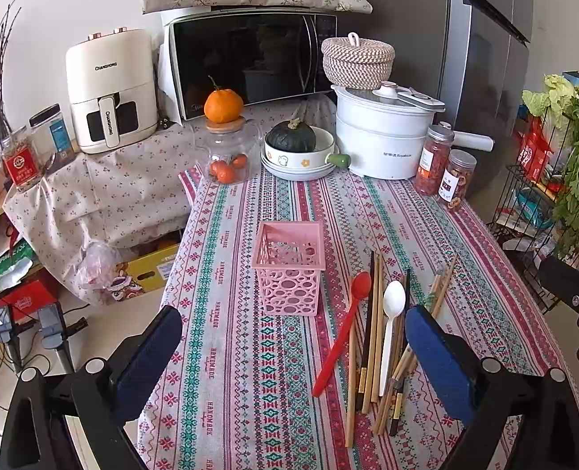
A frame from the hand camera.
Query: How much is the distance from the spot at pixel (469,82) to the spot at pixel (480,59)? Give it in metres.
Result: 0.104
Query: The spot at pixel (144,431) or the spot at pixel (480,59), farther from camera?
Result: spot at pixel (480,59)
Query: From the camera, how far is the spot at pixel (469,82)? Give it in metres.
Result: 0.548
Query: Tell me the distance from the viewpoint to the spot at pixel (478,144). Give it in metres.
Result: 0.551
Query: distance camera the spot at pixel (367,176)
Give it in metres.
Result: 0.574
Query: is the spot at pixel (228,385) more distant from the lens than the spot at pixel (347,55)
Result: nope
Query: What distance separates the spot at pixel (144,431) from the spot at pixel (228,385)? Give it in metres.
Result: 0.122
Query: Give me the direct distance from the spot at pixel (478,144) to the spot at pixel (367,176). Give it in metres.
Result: 0.325
